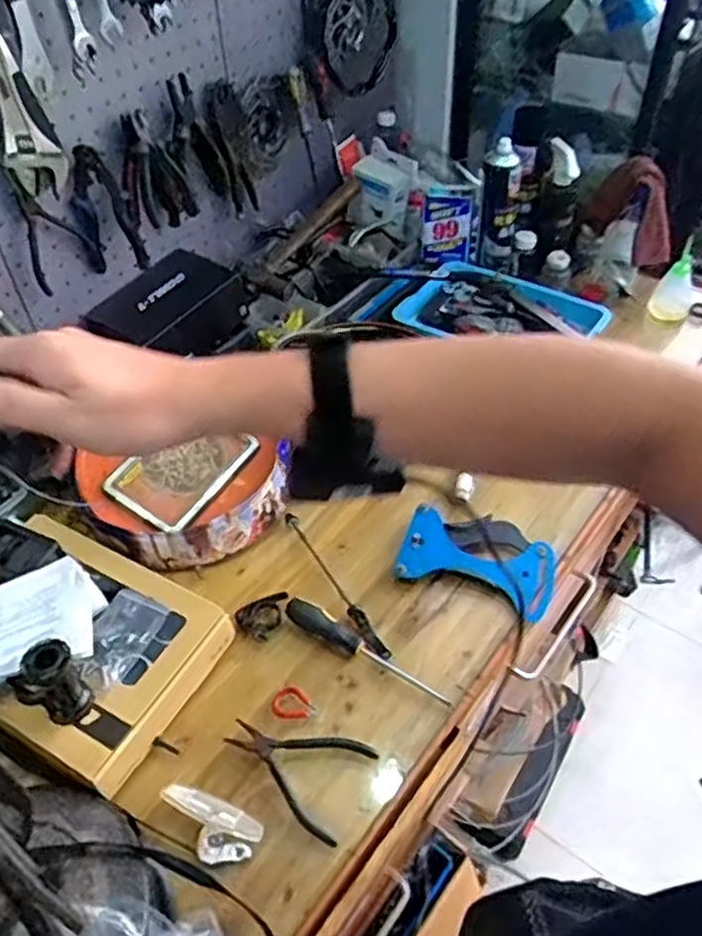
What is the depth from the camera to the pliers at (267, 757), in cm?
74.4
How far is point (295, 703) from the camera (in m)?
0.791
